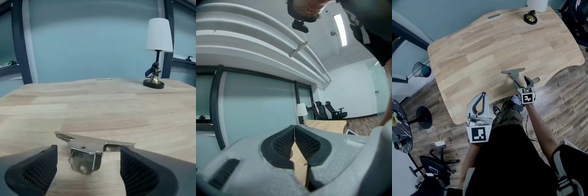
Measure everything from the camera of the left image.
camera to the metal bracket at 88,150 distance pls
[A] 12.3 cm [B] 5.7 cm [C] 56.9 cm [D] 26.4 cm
A
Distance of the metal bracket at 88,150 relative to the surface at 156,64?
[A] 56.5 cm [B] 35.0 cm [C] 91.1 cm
A
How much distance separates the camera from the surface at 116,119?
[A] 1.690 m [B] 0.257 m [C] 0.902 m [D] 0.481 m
B
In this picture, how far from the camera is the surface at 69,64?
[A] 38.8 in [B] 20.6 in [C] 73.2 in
A
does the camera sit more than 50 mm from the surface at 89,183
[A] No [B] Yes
B
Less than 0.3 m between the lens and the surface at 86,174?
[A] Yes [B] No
A
